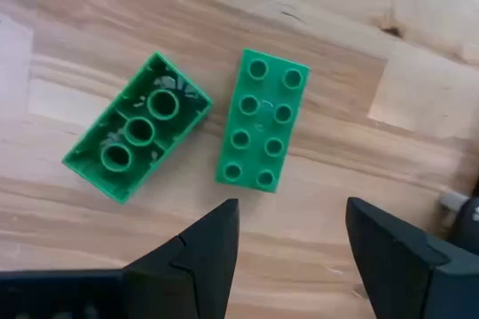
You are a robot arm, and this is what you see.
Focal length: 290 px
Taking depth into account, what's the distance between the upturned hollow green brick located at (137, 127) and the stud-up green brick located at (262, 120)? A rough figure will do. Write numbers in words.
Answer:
Fifty-seven millimetres.
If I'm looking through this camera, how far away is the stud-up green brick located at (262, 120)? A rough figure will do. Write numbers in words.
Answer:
One hundred thirty-four millimetres.
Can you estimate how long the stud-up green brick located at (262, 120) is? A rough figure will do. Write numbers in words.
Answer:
Sixty-two millimetres.
